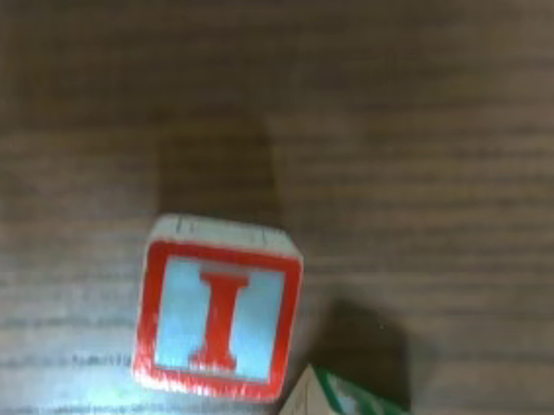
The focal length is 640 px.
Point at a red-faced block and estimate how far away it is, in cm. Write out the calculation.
Pixel: (222, 286)
Edges: (141, 297), (292, 319)
Apparent span = sqrt((292 - 141)^2 + (319 - 297)^2) = 153 px
Real span ≈ 2.9 cm
Distance from the camera = focal length * real span / apparent span = 640 * 2.9 / 153 = 12.1 cm
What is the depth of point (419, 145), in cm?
14.8
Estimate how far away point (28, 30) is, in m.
0.144
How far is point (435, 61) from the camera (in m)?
0.145
